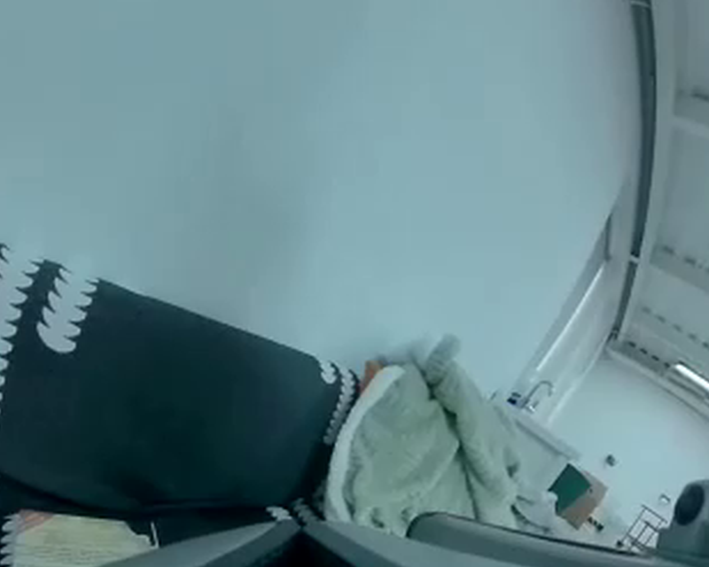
(1) Which has the lower depth value, the spot at (499, 148) or the spot at (205, 281)?
Solution: spot at (205, 281)
(2) Give me the depth of the spot at (544, 311). [millimetres] Leave out the unit.
Solution: 1650
(3) Let me know the depth of the spot at (370, 141). [millimetres] Leave out the unit.
Solution: 582
(4) I need to know which is nearer the camera, the spot at (494, 334) or the spot at (74, 219).
Solution: spot at (74, 219)
(5) Depth reading at the spot at (182, 490)? [millimetres] Leave out the unit.
Solution: 414
